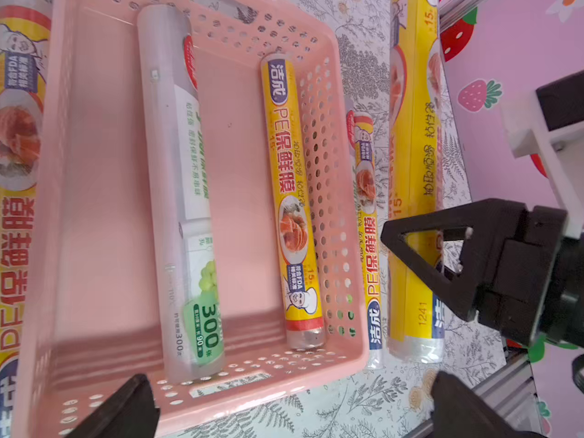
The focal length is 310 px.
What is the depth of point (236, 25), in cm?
32.1
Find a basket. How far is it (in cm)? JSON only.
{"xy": [91, 330], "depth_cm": 24.1}
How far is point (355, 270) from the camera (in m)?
0.303
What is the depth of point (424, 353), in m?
0.215
